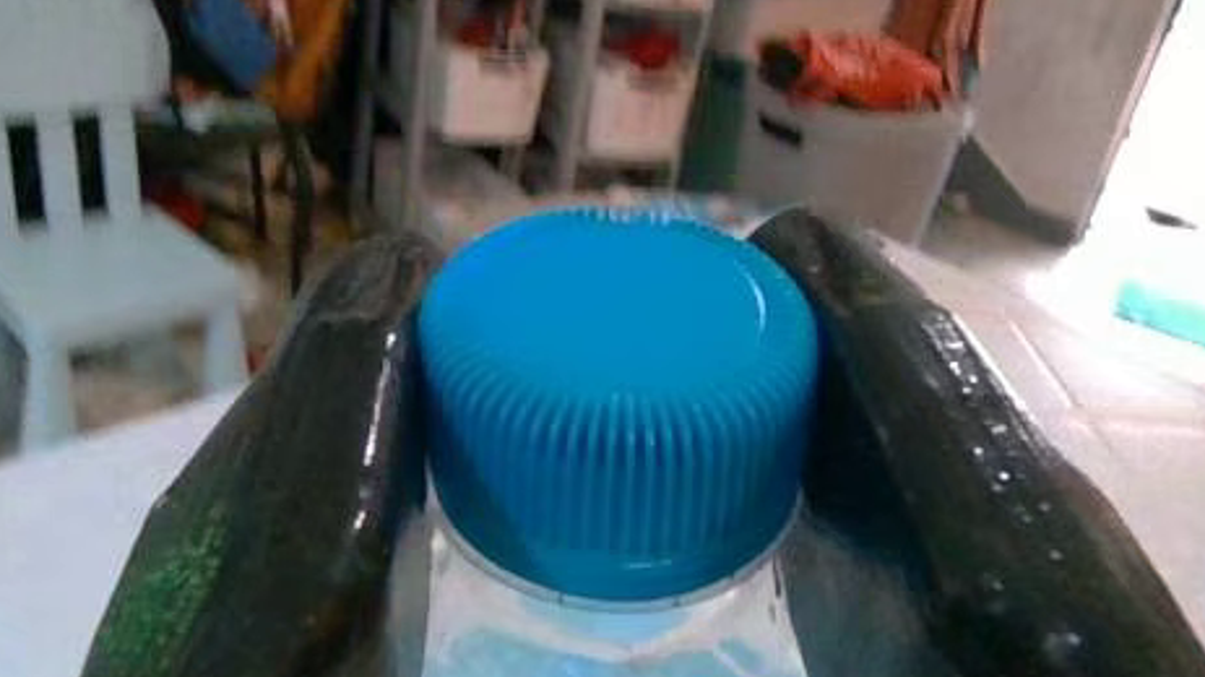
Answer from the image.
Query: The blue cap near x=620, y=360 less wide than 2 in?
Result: yes
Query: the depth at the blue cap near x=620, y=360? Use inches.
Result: 2.9 in
